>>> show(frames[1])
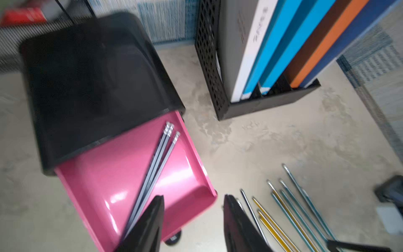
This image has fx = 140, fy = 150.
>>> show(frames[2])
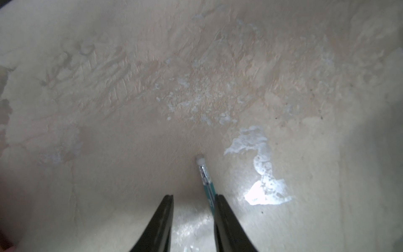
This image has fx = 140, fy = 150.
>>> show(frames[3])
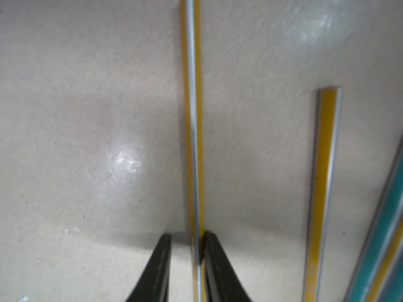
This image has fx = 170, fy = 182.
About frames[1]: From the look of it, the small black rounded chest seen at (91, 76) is 19.4cm from the camera.
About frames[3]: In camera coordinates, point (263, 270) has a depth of 10.2cm.
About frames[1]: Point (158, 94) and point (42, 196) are 34.3cm apart.
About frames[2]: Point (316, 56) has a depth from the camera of 9.5cm.
